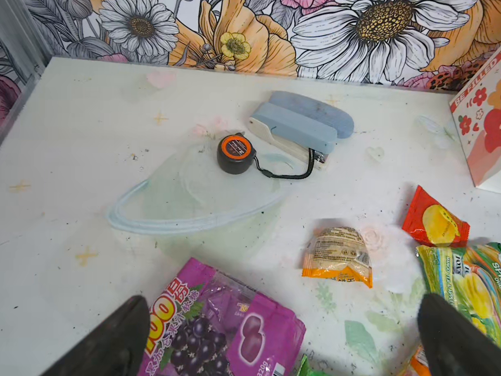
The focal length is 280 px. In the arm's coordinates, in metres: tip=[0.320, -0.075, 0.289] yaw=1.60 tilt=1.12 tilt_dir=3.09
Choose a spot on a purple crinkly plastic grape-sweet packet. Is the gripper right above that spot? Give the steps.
Purple crinkly plastic grape-sweet packet: pixel (223, 346)
Spot straight below the gripper: (246, 357)
Offset right in the picture ≈ -0.022 m
Offset up in the picture ≈ 0.009 m
Picture right, in the arm's axes = (cos(yaw), sin(yaw)) = (cos(1.60), sin(1.60)) = (-0.029, 1.000)
Picture up, in the arm's axes = (-sin(yaw), cos(yaw)) = (-1.000, -0.029)
Move = offset right * picture right + offset up * picture up = -0.022 * (-0.029, 1.000) + 0.009 * (-1.000, -0.029) = (-0.008, -0.022) m
Goal = tip + move = (0.320, -0.075) + (-0.008, -0.022) = (0.312, -0.097) m
Distance to move = sqrt((-0.008)^2 + (-0.022)^2) = 0.023 m
Lined up (within 0.02 m)? 0.023 >= 0.02, so no
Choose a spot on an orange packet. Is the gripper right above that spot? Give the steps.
Orange packet: pixel (432, 225)
Spot straight below the gripper: (246, 357)
Offset right in the picture ≈ 0.273 m
Offset up in the picture ≈ 0.157 m
Picture right, in the arm's axes = (cos(yaw), sin(yaw)) = (cos(1.60), sin(1.60)) = (-0.029, 1.000)
Picture up, in the arm's axes = (-sin(yaw), cos(yaw)) = (-1.000, -0.029)
Move = offset right * picture right + offset up * picture up = 0.273 * (-0.029, 1.000) + 0.157 * (-1.000, -0.029) = (-0.165, 0.268) m
Goal = tip + move = (0.320, -0.075) + (-0.165, 0.268) = (0.155, 0.193) m
Distance to move = sqrt((-0.165)^2 + 0.268^2) = 0.315 m
Lined up (within 0.02 m)? 0.315 >= 0.02, so no
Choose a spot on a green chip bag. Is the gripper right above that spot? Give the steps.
Green chip bag: pixel (471, 273)
Spot straight below the gripper: (246, 357)
Offset right in the picture ≈ 0.306 m
Offset up in the picture ≈ 0.091 m
Picture right, in the arm's axes = (cos(yaw), sin(yaw)) = (cos(1.60), sin(1.60)) = (-0.029, 1.000)
Picture up, in the arm's axes = (-sin(yaw), cos(yaw)) = (-1.000, -0.029)
Move = offset right * picture right + offset up * picture up = 0.306 * (-0.029, 1.000) + 0.091 * (-1.000, -0.029) = (-0.100, 0.303) m
Goal = tip + move = (0.320, -0.075) + (-0.100, 0.303) = (0.220, 0.228) m
Distance to move = sqrt((-0.100)^2 + 0.303^2) = 0.319 m
Lined up (within 0.02 m)? 0.319 >= 0.02, so no
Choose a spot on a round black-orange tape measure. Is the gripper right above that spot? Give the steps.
Round black-orange tape measure: pixel (234, 151)
Spot straight below the gripper: (246, 357)
Offset right in the picture ≈ -0.035 m
Offset up in the picture ≈ 0.241 m
Picture right, in the arm's axes = (cos(yaw), sin(yaw)) = (cos(1.60), sin(1.60)) = (-0.029, 1.000)
Picture up, in the arm's axes = (-sin(yaw), cos(yaw)) = (-1.000, -0.029)
Move = offset right * picture right + offset up * picture up = -0.035 * (-0.029, 1.000) + 0.241 * (-1.000, -0.029) = (-0.240, -0.042) m
Goal = tip + move = (0.320, -0.075) + (-0.240, -0.042) = (0.080, -0.117) m
Distance to move = sqrt((-0.240)^2 + (-0.042)^2) = 0.244 m
Lined up (within 0.02 m)? 0.244 >= 0.02, so no
